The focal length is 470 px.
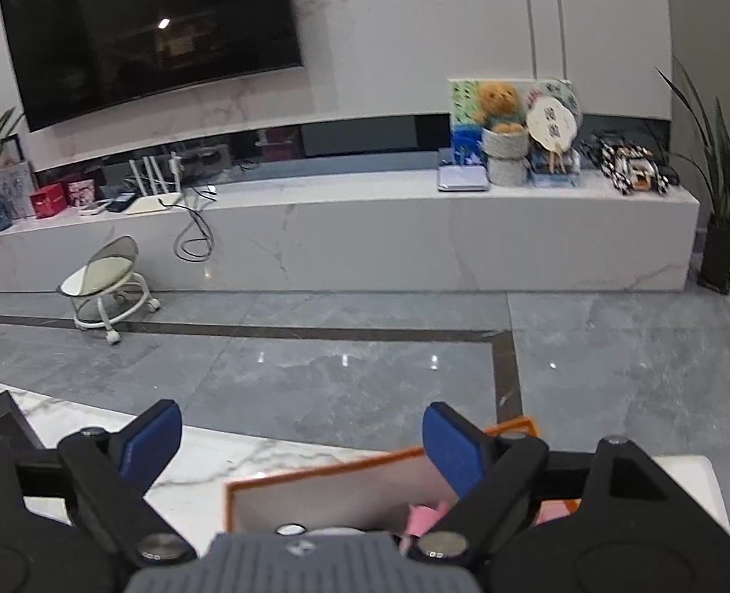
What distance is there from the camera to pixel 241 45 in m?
1.315

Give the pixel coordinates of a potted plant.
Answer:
[720, 224]

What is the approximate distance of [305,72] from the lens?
1.427 m

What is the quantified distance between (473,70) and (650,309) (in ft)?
2.921

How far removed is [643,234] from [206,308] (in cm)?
140.1

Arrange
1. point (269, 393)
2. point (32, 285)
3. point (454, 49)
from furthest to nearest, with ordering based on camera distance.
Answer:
point (32, 285) → point (454, 49) → point (269, 393)

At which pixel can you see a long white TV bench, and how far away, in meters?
[313,237], 1.445 meters

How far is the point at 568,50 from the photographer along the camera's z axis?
1251 millimetres

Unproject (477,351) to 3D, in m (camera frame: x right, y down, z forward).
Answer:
(0.286, 0.139, 1.194)

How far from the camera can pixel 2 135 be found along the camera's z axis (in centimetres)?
168.2

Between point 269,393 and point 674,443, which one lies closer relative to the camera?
point 674,443

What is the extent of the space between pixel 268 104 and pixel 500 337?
41.20 inches

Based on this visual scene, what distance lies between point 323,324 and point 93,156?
1.246 meters

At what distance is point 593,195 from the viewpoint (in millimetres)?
1236

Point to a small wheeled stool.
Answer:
[109, 288]

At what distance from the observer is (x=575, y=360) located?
3.660 ft

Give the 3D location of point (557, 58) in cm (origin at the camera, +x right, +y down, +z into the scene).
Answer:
(61.7, -72.5, 127.2)

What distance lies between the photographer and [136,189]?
1679 mm

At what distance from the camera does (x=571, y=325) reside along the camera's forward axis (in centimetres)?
123.2

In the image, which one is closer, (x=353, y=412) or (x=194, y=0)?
(x=353, y=412)
